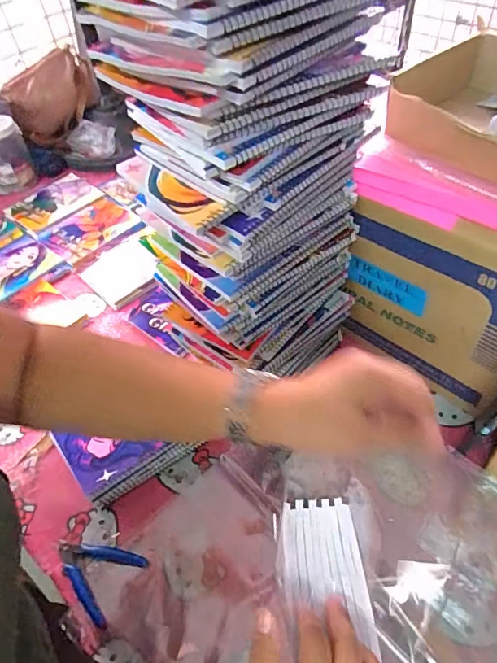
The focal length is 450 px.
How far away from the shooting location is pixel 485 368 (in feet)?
1.979

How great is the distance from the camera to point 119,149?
1.210 meters

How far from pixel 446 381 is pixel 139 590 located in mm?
510

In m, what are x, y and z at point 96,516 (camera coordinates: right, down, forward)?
(-0.207, 0.253, 0.619)

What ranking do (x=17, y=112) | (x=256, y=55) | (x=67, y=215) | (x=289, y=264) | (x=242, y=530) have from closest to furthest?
(x=256, y=55)
(x=289, y=264)
(x=242, y=530)
(x=67, y=215)
(x=17, y=112)

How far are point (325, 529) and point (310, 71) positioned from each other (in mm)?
401

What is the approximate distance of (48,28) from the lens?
1.219m

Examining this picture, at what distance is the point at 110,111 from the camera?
1227 mm

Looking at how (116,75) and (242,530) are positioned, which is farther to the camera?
(242,530)

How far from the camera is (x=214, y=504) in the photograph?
2.059ft

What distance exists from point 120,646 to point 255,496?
0.770ft

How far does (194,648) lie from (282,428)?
36.7 cm

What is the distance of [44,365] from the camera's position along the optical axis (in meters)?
0.353

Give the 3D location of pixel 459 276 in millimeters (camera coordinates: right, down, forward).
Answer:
(253, -66, 541)

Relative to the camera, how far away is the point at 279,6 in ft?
1.127

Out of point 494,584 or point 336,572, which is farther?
point 494,584

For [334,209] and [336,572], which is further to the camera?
[334,209]

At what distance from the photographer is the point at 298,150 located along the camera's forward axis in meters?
0.439

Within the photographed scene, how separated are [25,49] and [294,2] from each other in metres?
1.159

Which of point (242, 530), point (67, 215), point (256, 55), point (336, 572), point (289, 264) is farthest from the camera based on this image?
point (67, 215)

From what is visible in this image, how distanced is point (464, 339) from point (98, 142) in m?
1.054

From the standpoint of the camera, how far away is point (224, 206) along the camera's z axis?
1.409ft

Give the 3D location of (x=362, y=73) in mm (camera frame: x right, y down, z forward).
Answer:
(104, -236, 419)
